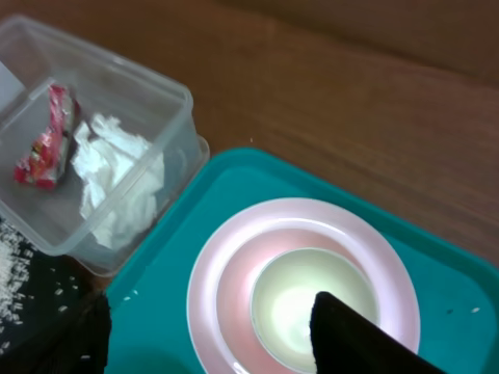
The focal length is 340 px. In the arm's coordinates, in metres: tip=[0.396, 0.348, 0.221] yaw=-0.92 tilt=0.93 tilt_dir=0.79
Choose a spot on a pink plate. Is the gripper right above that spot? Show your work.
Pink plate: pixel (285, 224)
Going straight down, the gripper lands at: (257, 346)
Error right in the image ≈ 0.033 m
Error up in the image ≈ 0.106 m
Image right, in the arm's axes = (cos(yaw), sin(yaw)) = (cos(-0.92), sin(-0.92)) = (0.606, -0.796)
Image up, in the arm's axes = (-sin(yaw), cos(yaw)) = (0.796, 0.606)
Move = error right * image right + error up * image up = 0.033 * (0.606, -0.796) + 0.106 * (0.796, 0.606) = (0.104, 0.038) m
New position = tip + move = (0.396, 0.348) + (0.104, 0.038) = (0.500, 0.386) m
Distance to move = sqrt(0.104^2 + 0.038^2) = 0.111 m
Lined up (within 0.02 m)? 0.111 >= 0.02, so no
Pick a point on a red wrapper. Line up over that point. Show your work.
Red wrapper: pixel (40, 166)
Going straight down, the gripper lands at: (257, 346)
Error right in the image ≈ -0.249 m
Error up in the image ≈ 0.197 m
Image right, in the arm's axes = (cos(yaw), sin(yaw)) = (cos(-0.92), sin(-0.92)) = (0.606, -0.796)
Image up, in the arm's axes = (-sin(yaw), cos(yaw)) = (0.796, 0.606)
Move = error right * image right + error up * image up = -0.249 * (0.606, -0.796) + 0.197 * (0.796, 0.606) = (0.006, 0.318) m
New position = tip + move = (0.396, 0.348) + (0.006, 0.318) = (0.402, 0.666) m
Distance to move = sqrt(0.006^2 + 0.318^2) = 0.318 m
Already lined up (within 0.02 m)? 0.318 >= 0.02, so no
